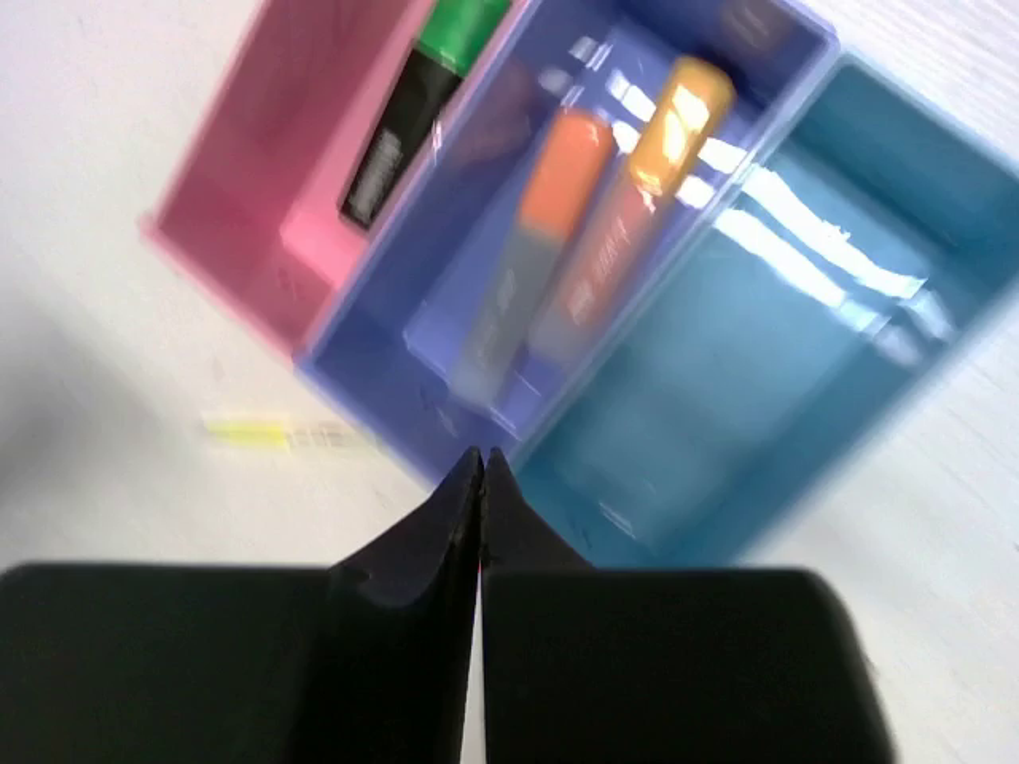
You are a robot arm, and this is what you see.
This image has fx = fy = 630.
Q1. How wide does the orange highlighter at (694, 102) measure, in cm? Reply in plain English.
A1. The real width of the orange highlighter at (694, 102) is roughly 2.1 centimetres.

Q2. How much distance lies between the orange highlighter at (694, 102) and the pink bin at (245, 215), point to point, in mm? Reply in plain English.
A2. The real-world distance between the orange highlighter at (694, 102) and the pink bin at (245, 215) is approximately 174 millimetres.

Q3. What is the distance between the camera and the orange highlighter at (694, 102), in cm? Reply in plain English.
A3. Measured from the camera, the orange highlighter at (694, 102) is 21.2 centimetres away.

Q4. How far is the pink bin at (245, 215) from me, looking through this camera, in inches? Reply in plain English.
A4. The depth of the pink bin at (245, 215) is 9.7 inches.

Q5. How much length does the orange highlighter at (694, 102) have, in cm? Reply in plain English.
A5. The maximum extent of the orange highlighter at (694, 102) is roughly 11.8 centimetres.

